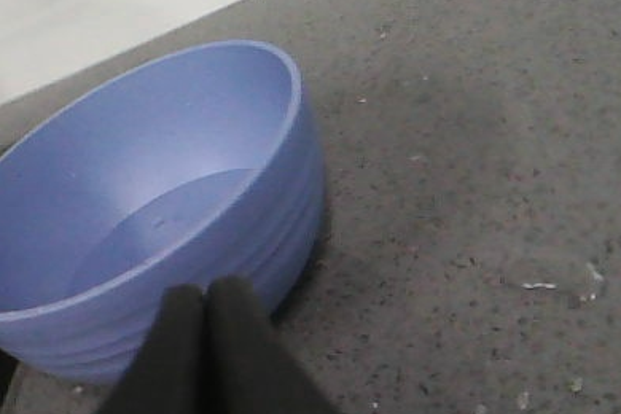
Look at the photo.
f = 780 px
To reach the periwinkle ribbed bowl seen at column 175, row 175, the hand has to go left.
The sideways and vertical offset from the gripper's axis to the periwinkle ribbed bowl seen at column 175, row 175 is 12 mm left and 74 mm down.
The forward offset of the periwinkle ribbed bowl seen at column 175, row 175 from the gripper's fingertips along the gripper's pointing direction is 224 mm.
